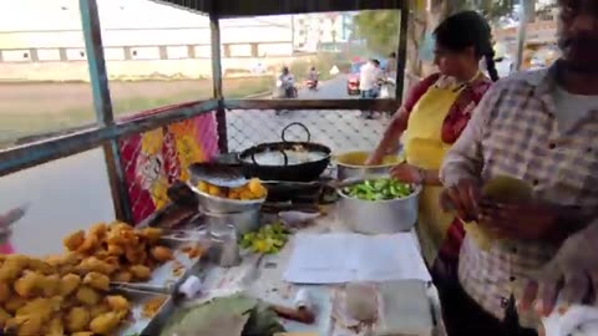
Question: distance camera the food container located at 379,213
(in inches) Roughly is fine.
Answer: The depth is 84 inches.

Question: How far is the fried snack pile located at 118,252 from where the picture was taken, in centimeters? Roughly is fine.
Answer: Looks like 185 centimeters.

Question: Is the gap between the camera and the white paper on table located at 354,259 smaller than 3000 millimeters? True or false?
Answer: true

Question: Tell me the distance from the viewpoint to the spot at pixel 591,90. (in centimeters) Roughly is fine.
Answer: Its depth is about 166 centimeters.

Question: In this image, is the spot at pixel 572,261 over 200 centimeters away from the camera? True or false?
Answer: false

